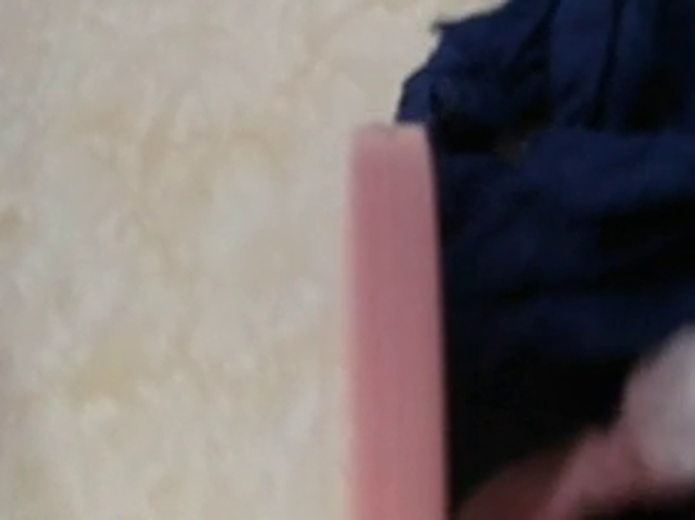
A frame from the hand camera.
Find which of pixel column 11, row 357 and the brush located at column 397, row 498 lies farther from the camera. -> Pixel column 11, row 357
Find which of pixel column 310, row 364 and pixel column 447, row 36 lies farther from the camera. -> Pixel column 310, row 364
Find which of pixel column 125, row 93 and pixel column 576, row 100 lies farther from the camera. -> Pixel column 125, row 93
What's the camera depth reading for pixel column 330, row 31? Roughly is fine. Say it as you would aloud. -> Two hundred seventy-nine millimetres
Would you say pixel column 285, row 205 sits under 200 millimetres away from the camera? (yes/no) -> No
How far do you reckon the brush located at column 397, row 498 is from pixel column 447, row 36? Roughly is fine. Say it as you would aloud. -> One hundred twenty millimetres
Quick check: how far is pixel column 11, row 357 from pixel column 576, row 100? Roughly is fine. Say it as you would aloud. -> Two hundred fifteen millimetres
